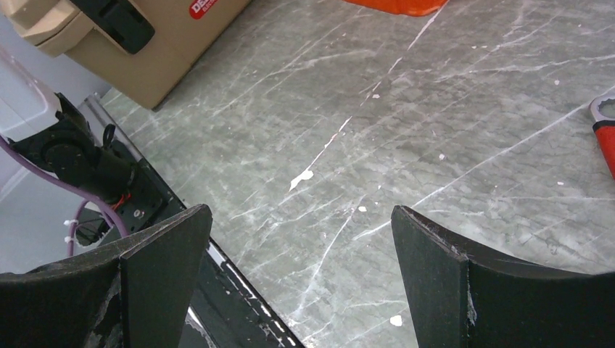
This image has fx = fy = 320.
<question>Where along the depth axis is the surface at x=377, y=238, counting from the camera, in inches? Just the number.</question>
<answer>11.9</answer>
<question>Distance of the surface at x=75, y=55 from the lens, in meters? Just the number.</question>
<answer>0.409</answer>
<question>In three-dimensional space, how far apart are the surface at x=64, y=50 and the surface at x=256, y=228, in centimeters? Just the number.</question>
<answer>33.3</answer>
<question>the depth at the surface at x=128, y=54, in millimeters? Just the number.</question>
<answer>450</answer>
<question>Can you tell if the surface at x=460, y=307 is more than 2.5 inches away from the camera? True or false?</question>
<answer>true</answer>
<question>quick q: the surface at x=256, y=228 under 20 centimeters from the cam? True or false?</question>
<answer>false</answer>
